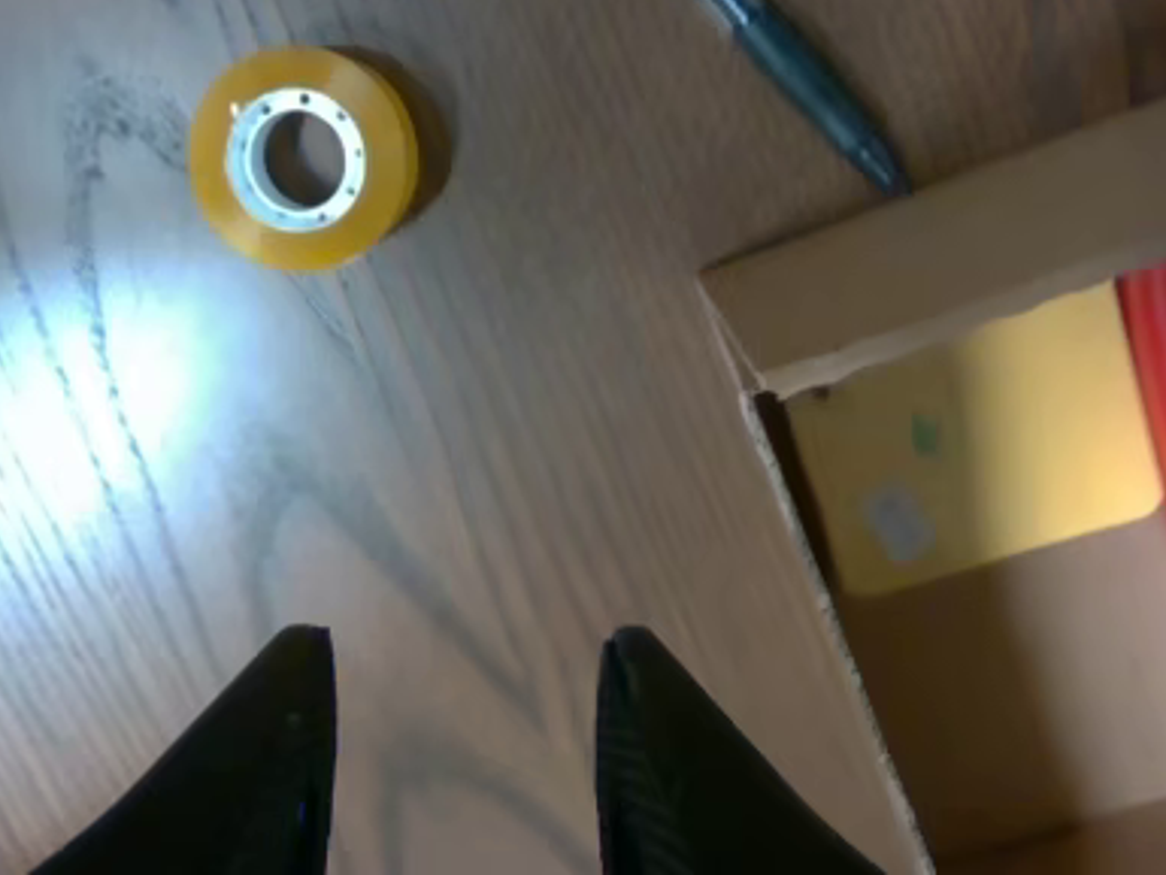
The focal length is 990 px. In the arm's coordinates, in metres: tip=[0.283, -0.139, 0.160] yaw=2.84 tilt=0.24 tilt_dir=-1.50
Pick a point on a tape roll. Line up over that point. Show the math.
Tape roll: at (292, 83)
Spot straight below the gripper: (514, 307)
Error right in the picture ≈ -0.055 m
Error up in the picture ≈ 0.057 m
Picture right, in the arm's axes = (cos(yaw), sin(yaw)) = (cos(2.84), sin(2.84)) = (-0.955, 0.297)
Picture up, in the arm's axes = (-sin(yaw), cos(yaw)) = (-0.297, -0.955)
Move = error right × picture right + error up × picture up = -0.055 × (-0.955, 0.297) + 0.057 × (-0.297, -0.955) = (0.036, -0.071) m
New position = tip + move = (0.283, -0.139) + (0.036, -0.071) = (0.319, -0.210) m
Distance to move = √(0.036² + (-0.071)²) = 0.080 m
Lined up before moving (within 0.02 m)? 0.080 ≥ 0.02, so no
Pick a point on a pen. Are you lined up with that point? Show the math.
Pen: at (749, 16)
Spot straight below the gripper: (514, 307)
Error right in the picture ≈ 0.056 m
Error up in the picture ≈ 0.074 m
Picture right, in the arm's axes = (cos(yaw), sin(yaw)) = (cos(2.84), sin(2.84)) = (-0.955, 0.297)
Picture up, in the arm's axes = (-sin(yaw), cos(yaw)) = (-0.297, -0.955)
Move = error right × picture right + error up × picture up = 0.056 × (-0.955, 0.297) + 0.074 × (-0.297, -0.955) = (-0.075, -0.054) m
New position = tip + move = (0.283, -0.139) + (-0.075, -0.054) = (0.208, -0.193) m
Distance to move = √((-0.075)² + (-0.054)²) = 0.092 m
Lined up (within 0.02 m)? 0.092 ≥ 0.02, so no
